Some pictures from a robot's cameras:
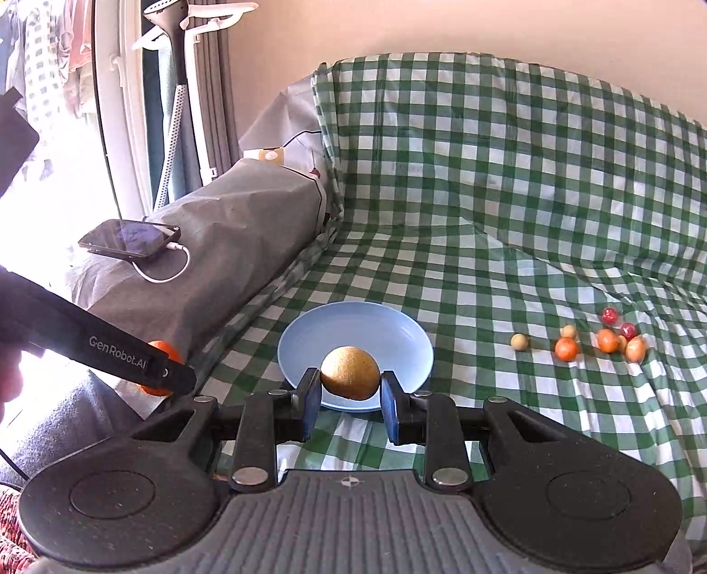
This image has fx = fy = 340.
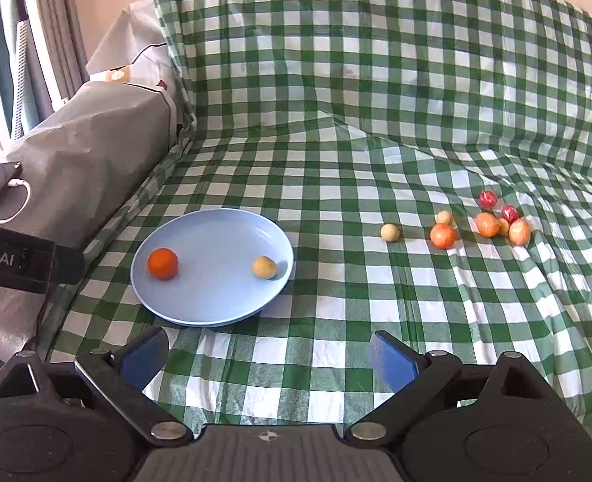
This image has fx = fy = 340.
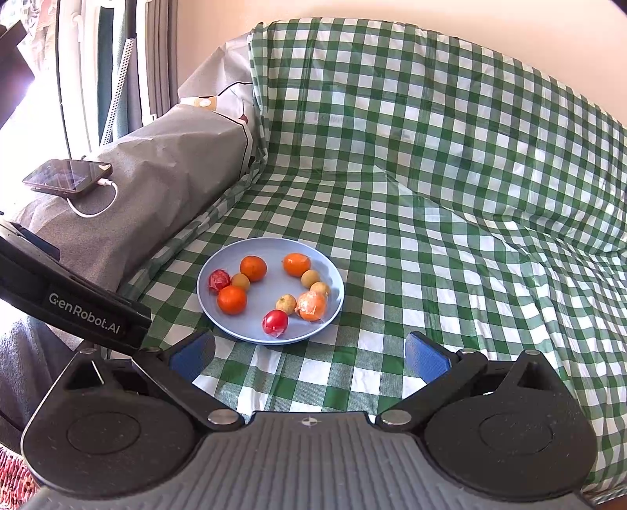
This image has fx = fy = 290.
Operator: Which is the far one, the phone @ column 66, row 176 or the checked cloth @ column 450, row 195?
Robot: checked cloth
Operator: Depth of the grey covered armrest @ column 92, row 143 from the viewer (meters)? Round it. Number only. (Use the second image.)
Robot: 0.42
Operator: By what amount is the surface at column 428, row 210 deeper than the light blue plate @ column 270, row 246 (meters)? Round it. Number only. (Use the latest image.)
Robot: 0.14
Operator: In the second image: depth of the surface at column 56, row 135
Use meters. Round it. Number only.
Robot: 0.39
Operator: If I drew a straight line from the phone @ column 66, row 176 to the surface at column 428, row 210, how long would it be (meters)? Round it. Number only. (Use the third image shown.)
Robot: 0.67
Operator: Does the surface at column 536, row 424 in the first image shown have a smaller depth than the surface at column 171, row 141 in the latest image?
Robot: Yes.
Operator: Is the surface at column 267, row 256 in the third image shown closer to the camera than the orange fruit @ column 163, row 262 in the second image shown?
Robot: No.
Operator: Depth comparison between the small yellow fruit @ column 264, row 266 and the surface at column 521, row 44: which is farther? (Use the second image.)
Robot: surface at column 521, row 44
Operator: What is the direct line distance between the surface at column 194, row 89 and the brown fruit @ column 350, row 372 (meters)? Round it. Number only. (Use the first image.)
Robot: 0.93
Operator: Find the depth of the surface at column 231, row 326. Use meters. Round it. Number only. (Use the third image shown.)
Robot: 0.35
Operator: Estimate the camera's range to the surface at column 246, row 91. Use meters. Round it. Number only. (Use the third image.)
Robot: 0.65
